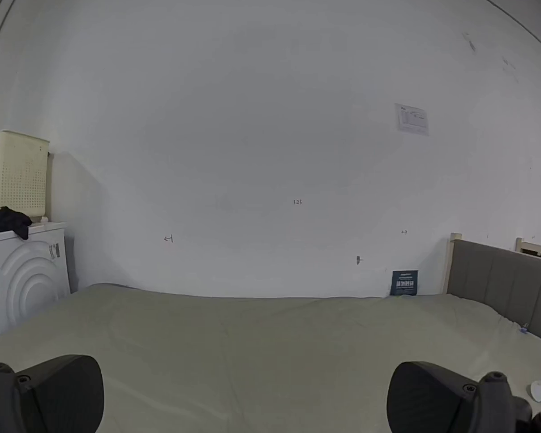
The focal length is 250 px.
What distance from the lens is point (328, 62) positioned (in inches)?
48.51

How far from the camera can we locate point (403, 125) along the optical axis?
126.5cm

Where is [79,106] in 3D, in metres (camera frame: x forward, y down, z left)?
(1.163, -0.710, 1.133)

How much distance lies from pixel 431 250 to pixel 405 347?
81.5 centimetres

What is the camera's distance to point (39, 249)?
2.771 feet

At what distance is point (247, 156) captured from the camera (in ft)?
4.016

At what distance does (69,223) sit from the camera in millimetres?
1182

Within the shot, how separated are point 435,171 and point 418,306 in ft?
2.527

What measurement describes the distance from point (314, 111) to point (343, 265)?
0.800 m

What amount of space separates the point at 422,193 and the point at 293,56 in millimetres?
1026

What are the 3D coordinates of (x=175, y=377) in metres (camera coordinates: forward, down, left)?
(0.509, 0.394, 0.229)

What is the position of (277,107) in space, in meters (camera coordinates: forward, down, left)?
(1.226, -0.557, -0.044)

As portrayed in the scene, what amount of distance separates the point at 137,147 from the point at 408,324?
4.950 ft

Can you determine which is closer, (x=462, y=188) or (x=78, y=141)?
(x=78, y=141)

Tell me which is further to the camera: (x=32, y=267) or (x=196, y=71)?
(x=196, y=71)

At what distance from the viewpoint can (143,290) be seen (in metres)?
1.127

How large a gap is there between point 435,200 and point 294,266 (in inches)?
35.86

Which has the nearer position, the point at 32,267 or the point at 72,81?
the point at 32,267

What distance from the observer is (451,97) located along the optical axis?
1.275 m

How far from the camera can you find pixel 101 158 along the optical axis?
1183 mm

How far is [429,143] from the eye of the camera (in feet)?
4.186
